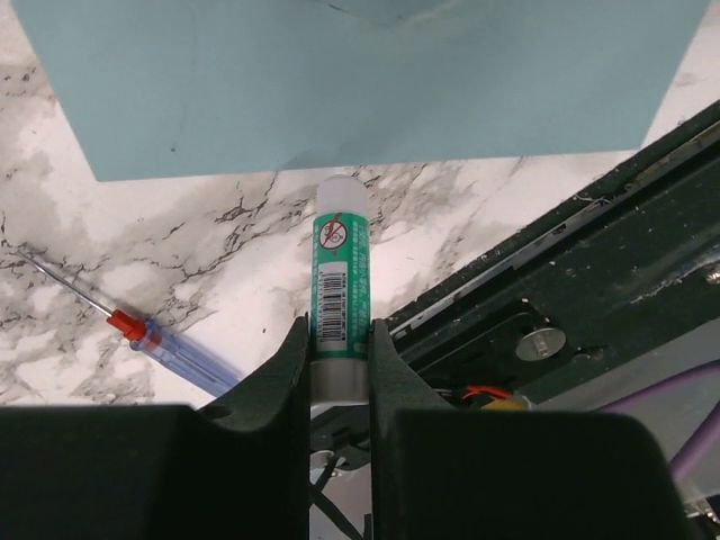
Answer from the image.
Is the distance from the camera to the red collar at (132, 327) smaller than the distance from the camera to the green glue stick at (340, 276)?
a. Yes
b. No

b

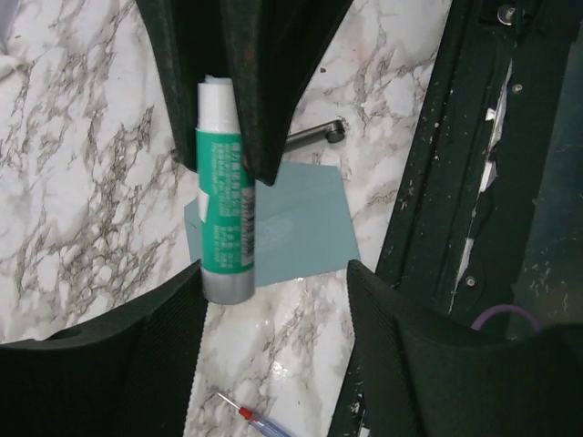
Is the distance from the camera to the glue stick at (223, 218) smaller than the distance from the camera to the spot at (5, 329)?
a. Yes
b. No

a

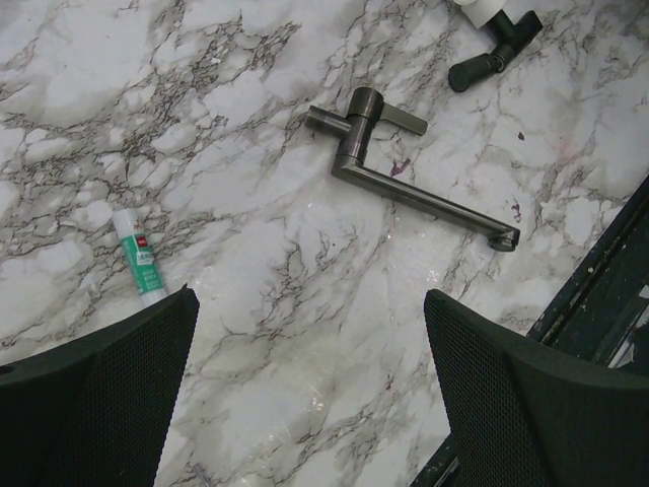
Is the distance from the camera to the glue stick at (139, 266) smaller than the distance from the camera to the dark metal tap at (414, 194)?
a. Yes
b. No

a

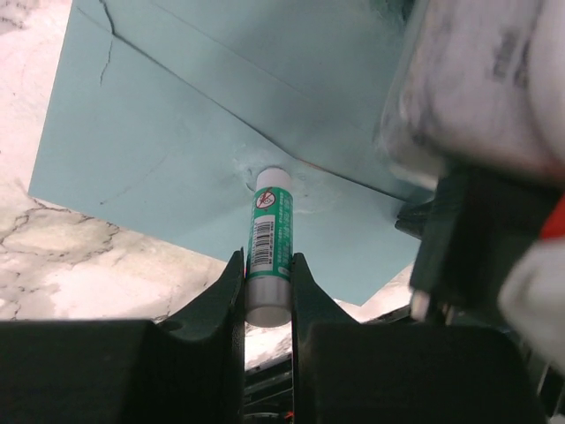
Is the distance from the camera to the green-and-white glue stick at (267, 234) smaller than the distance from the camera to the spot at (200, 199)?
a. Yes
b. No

a

